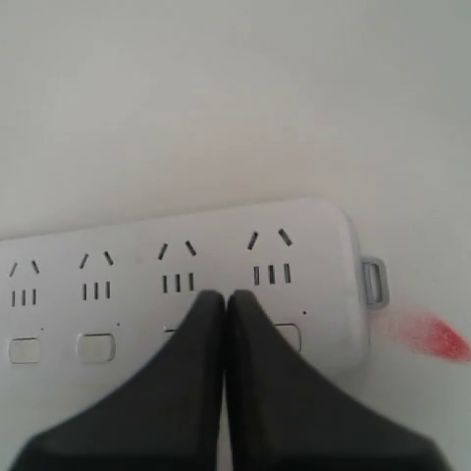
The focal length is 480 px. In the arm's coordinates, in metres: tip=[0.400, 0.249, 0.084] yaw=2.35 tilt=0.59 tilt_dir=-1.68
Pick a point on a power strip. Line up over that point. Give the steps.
Power strip: at (75, 306)
Going straight down, the gripper lands at: (292, 319)
Offset right in the image ≈ -0.103 m
Offset up in the image ≈ 0.000 m
Image right, in the arm's axes = (cos(yaw), sin(yaw)) = (cos(2.35), sin(2.35)) = (-0.703, 0.711)
Image up, in the arm's axes = (-sin(yaw), cos(yaw)) = (-0.711, -0.703)
Move = offset right × image right + offset up × image up = -0.103 × (-0.703, 0.711) + 0.000 × (-0.711, -0.703) = (0.072, -0.073) m
Goal = tip + move = (0.400, 0.249) + (0.072, -0.073) = (0.472, 0.176) m
Distance to move = √(0.072² + (-0.073)²) = 0.103 m
Already lined up (within 0.02 m)? 0.103 ≥ 0.02, so no
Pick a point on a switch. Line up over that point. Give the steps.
Switch: at (96, 347)
Going straight down, the gripper lands at: (292, 319)
Offset right in the image ≈ -0.089 m
Offset up in the image ≈ -0.018 m
Image right, in the arm's axes = (cos(yaw), sin(yaw)) = (cos(2.35), sin(2.35)) = (-0.703, 0.711)
Image up, in the arm's axes = (-sin(yaw), cos(yaw)) = (-0.711, -0.703)
Move = offset right × image right + offset up × image up = -0.089 × (-0.703, 0.711) + (-0.018) × (-0.711, -0.703) = (0.075, -0.051) m
Goal = tip + move = (0.400, 0.249) + (0.075, -0.051) = (0.475, 0.198) m
Distance to move = √(0.075² + (-0.051)²) = 0.091 m
Already lined up (within 0.02 m)? 0.091 ≥ 0.02, so no
